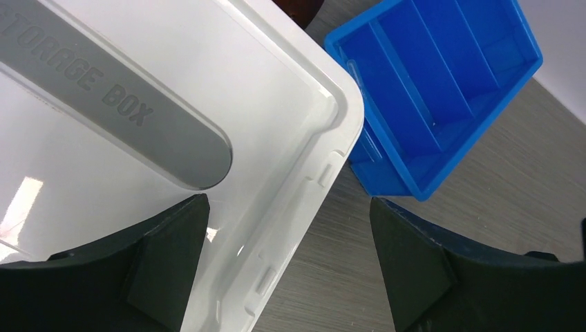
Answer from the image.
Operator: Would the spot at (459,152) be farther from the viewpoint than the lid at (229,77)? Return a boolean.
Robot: true
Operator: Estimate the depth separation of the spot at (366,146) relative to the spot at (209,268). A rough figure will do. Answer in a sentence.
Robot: The spot at (366,146) is farther by 168 millimeters.
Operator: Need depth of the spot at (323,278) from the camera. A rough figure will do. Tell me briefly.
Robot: Roughly 352 millimeters.
